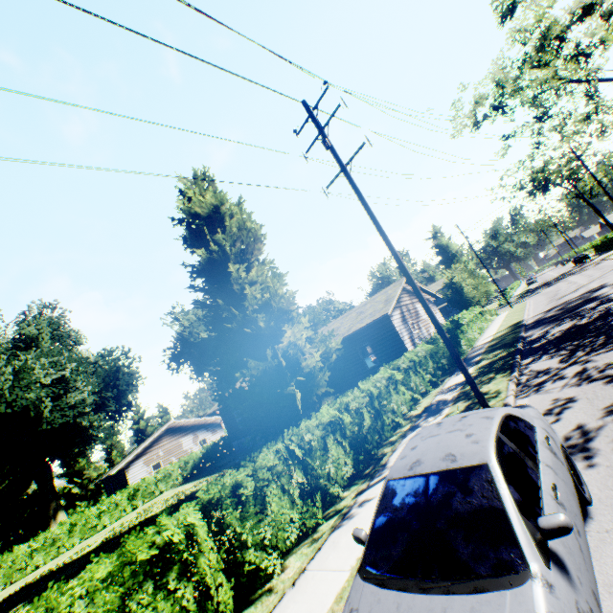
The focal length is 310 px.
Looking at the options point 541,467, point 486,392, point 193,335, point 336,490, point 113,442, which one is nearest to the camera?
point 541,467

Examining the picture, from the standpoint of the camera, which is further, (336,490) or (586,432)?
(336,490)

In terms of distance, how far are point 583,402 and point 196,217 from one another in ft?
71.8

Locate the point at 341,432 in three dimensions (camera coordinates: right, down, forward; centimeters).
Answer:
(103, 373, 907)

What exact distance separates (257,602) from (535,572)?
5283 mm

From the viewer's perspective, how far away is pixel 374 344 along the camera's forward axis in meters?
19.6

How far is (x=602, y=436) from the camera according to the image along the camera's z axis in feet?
17.4

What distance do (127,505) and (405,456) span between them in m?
29.9

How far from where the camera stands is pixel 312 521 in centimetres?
682

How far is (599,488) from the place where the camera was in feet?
13.9

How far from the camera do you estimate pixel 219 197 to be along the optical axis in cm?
2147

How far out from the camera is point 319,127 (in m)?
10.8

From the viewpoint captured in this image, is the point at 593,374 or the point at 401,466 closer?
the point at 401,466

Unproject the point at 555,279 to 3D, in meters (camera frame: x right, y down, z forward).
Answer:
(39.89, -4.38, 49.19)

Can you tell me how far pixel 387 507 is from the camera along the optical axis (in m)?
3.51

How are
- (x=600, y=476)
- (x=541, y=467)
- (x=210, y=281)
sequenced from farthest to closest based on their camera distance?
1. (x=210, y=281)
2. (x=600, y=476)
3. (x=541, y=467)

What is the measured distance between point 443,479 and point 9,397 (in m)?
33.6

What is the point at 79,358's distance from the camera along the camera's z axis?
101 feet

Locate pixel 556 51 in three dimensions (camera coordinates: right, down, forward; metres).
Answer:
(17.10, -17.42, 20.92)

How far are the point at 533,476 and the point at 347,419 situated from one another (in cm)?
642

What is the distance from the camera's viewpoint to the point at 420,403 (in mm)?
13570

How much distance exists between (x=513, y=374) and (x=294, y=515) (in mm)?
8912

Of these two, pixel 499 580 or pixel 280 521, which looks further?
pixel 280 521
